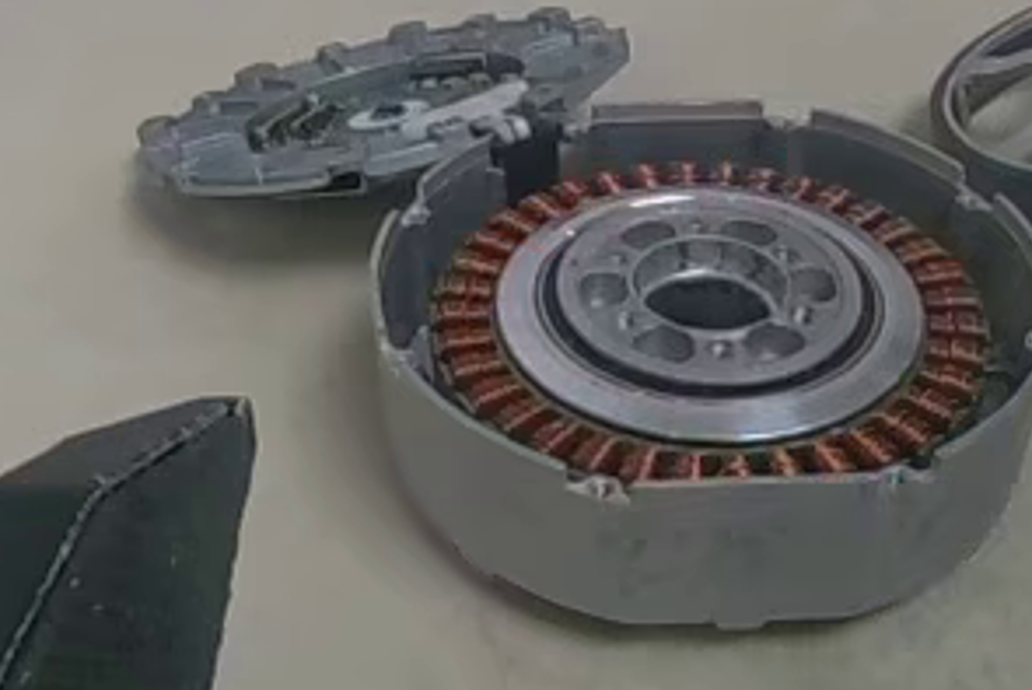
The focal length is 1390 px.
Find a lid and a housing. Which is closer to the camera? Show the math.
Lid: pixel (383, 99), depth: about 25.1 cm
Housing: pixel (711, 352), depth: about 18.5 cm
Compare the depths: 18.5 < 25.1
Closer: housing
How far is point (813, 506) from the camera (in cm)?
15.9
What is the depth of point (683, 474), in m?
0.167
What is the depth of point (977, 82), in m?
0.254
